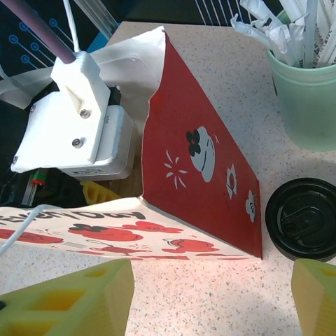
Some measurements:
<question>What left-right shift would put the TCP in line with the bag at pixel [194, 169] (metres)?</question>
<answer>Left: 0.011 metres</answer>
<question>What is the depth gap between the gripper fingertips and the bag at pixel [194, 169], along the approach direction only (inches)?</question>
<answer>Roughly 3.6 inches</answer>
